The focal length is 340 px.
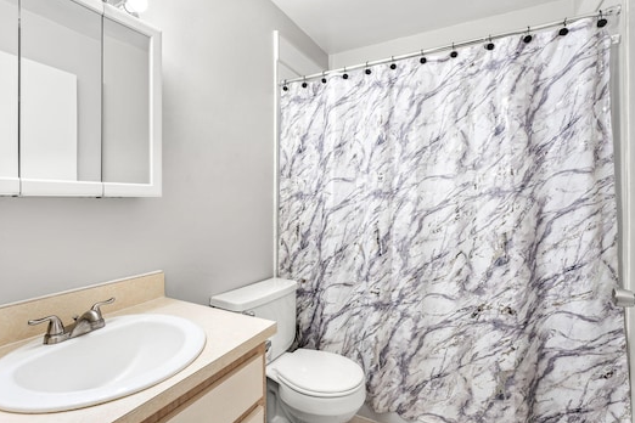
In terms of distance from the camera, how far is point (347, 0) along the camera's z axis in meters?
2.05

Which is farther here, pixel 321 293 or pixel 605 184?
pixel 321 293

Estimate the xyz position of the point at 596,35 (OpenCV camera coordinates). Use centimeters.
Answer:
(112, -71, 145)

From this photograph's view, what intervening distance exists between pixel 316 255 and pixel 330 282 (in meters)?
0.17

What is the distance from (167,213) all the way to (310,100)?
1.11 m

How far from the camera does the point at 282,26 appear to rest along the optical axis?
2166mm

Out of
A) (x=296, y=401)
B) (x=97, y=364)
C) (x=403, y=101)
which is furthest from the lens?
(x=403, y=101)

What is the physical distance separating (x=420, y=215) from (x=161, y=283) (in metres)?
1.27

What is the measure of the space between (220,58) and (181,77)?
0.30 metres

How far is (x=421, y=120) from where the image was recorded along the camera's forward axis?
1801 mm

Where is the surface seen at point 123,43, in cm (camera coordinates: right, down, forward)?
(-68, -59, 116)

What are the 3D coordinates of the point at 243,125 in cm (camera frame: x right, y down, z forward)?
(-41, -47, 187)

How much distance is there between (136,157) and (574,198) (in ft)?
5.76

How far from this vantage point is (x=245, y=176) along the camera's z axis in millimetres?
1891

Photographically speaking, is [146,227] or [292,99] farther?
[292,99]

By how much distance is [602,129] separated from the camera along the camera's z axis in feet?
4.78

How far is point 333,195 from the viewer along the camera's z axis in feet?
6.58

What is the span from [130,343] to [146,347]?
48 mm

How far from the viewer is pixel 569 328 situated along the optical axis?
1527 mm

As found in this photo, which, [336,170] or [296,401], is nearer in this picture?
[296,401]

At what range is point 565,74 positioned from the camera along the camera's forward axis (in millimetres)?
1512

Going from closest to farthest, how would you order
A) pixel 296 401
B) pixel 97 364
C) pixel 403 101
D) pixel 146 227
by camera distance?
pixel 97 364 → pixel 146 227 → pixel 296 401 → pixel 403 101

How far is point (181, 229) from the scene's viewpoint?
1474 mm
